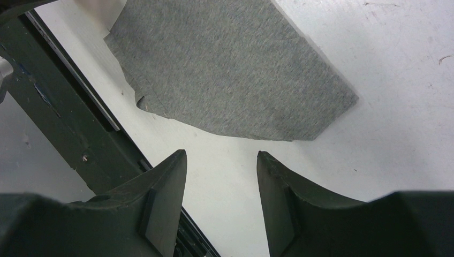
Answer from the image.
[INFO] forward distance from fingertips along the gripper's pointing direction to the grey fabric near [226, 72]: 0.104m
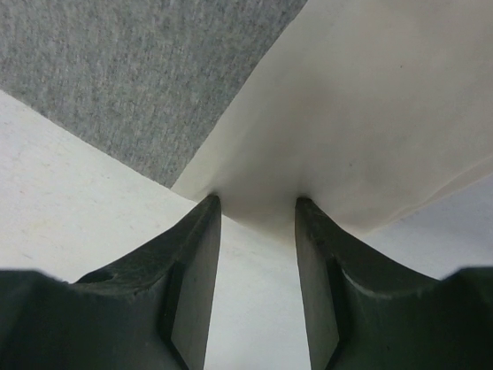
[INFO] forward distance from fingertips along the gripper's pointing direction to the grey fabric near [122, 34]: 0.017m
